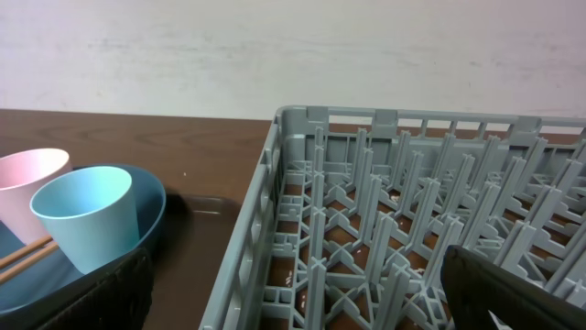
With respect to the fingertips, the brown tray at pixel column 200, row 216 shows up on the left side of the frame.
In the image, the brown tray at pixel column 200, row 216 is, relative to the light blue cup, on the right.
